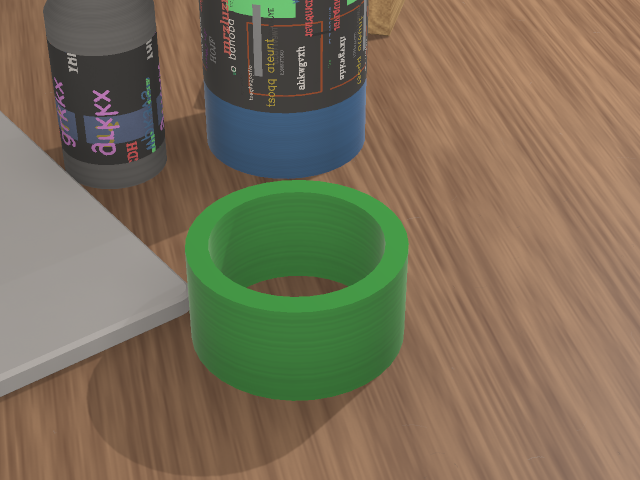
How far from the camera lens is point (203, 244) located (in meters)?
0.541

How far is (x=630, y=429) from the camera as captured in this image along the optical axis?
0.519 m

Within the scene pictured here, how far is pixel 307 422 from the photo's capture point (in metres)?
0.522

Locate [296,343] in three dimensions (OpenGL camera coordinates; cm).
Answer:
(-1.0, -4.2, -51.4)

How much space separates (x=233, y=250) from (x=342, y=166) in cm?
12.4

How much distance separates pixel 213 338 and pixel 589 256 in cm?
19.7

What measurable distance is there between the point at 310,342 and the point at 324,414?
0.034 meters

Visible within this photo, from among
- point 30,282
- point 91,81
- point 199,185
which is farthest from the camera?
point 199,185

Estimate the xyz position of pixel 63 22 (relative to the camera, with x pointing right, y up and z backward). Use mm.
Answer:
(-124, 105, -610)

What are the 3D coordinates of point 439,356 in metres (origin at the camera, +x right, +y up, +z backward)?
(0.052, -0.051, -0.555)

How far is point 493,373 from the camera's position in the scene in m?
0.546

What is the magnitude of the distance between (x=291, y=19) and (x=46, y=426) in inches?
9.03

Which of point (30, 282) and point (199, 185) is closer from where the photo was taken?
point (30, 282)

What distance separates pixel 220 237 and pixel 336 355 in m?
0.081

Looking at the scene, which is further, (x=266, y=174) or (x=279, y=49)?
(x=266, y=174)

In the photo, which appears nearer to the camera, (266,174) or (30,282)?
(30,282)

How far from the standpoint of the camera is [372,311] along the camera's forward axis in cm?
51.9

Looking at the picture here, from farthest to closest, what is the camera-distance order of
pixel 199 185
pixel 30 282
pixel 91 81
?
pixel 199 185, pixel 91 81, pixel 30 282

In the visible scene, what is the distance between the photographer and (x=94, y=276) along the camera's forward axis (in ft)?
1.908

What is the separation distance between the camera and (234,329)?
51.8 cm

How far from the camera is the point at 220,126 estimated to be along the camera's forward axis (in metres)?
0.669

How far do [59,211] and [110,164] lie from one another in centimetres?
4.3

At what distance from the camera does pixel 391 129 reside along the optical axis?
0.710 metres
